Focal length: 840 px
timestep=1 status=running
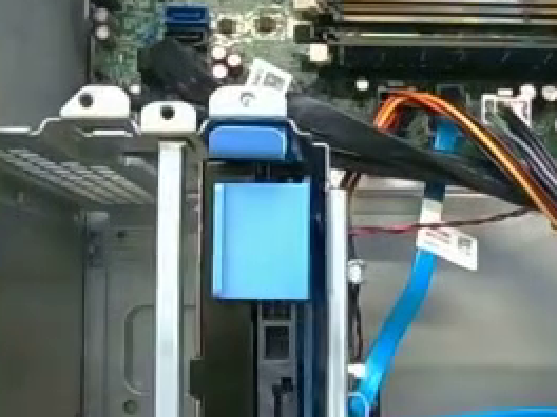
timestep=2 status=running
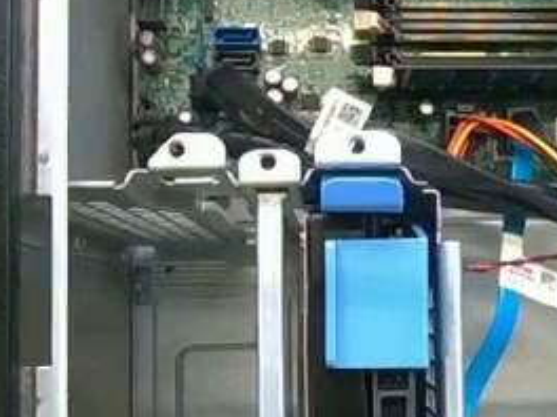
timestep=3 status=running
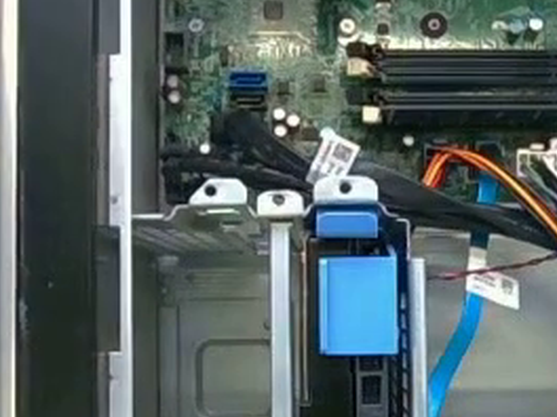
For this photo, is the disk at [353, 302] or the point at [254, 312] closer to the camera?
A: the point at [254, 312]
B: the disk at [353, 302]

B

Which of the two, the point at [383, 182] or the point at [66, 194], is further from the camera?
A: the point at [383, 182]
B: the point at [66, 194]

A

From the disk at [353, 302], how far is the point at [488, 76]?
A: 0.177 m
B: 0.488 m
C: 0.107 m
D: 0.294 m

A

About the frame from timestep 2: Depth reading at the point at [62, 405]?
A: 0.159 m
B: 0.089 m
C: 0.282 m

A

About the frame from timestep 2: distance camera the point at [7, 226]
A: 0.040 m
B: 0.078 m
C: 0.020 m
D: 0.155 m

D

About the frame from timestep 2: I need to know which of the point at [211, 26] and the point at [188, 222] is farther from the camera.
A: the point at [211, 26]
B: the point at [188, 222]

A

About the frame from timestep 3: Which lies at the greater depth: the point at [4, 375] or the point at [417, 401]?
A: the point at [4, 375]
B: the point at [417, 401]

A

